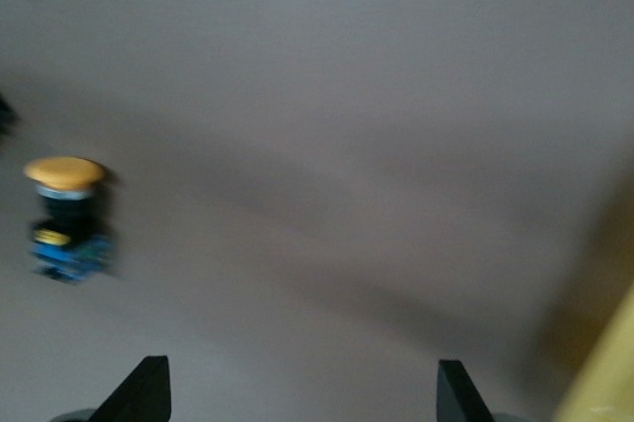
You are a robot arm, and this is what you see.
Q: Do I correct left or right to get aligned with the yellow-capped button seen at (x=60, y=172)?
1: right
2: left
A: 2
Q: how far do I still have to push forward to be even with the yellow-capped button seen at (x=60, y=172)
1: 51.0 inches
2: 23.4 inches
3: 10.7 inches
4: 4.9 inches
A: 4
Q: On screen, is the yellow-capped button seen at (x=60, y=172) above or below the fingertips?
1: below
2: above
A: 2
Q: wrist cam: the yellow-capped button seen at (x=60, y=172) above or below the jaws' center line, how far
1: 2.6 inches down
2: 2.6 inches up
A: 2
